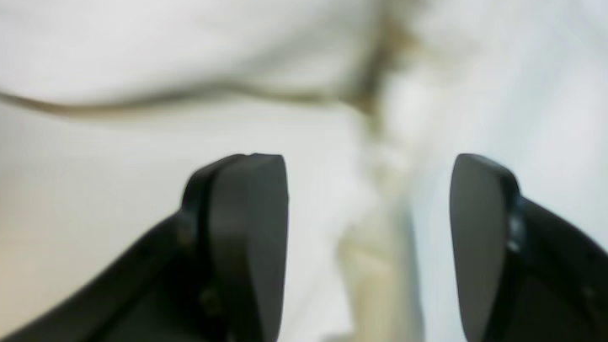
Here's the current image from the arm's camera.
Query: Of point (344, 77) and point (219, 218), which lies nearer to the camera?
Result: Point (219, 218) is closest.
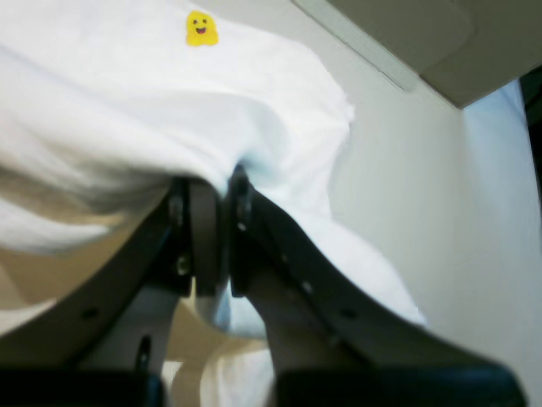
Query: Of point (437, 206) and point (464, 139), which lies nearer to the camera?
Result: Point (437, 206) is closest.
